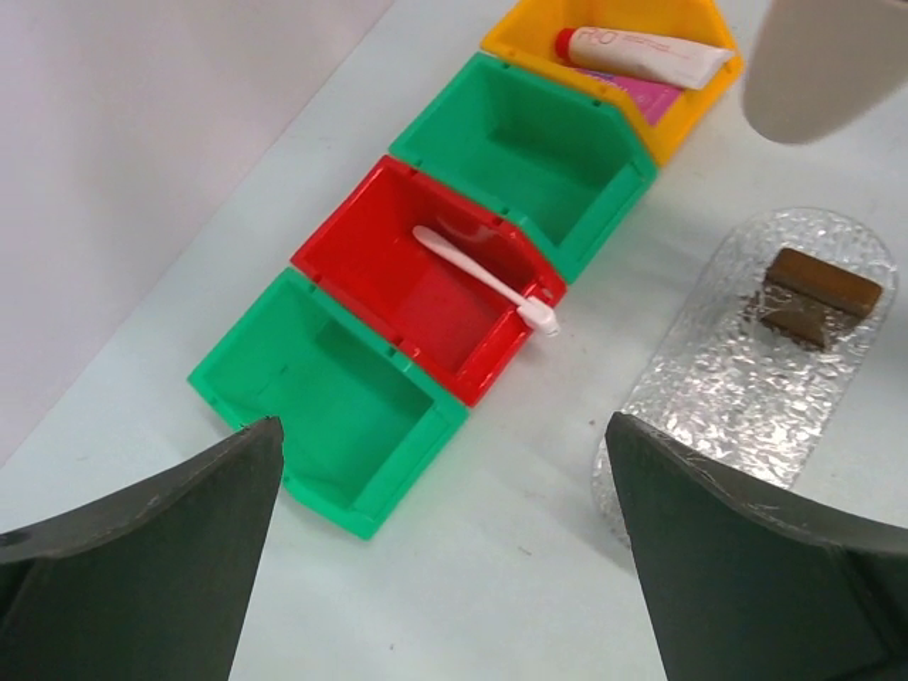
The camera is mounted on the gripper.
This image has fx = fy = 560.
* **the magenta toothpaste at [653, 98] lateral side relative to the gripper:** right
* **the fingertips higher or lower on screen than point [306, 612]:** higher
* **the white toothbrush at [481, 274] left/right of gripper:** right
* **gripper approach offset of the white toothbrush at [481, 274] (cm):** 23.8
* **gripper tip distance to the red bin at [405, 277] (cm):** 36.0
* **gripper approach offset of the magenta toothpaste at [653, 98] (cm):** 34.9
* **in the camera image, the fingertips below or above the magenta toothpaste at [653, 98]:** below
